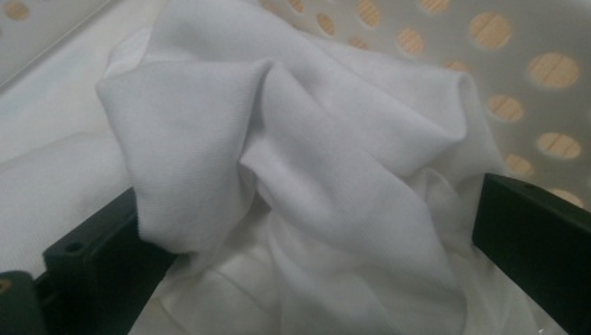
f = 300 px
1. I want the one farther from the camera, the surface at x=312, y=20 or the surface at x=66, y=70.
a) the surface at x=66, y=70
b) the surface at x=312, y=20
a)
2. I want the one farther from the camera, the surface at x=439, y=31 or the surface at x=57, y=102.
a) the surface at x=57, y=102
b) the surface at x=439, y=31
a)
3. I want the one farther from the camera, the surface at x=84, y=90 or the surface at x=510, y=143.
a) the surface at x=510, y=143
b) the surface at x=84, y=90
b)
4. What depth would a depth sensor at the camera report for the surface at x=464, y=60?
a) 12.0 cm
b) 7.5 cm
b)
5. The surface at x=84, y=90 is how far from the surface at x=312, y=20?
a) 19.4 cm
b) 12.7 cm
b)
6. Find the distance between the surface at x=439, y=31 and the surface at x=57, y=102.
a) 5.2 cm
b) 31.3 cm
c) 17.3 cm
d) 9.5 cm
c)
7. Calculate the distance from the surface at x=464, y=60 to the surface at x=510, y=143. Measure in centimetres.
2.3 cm
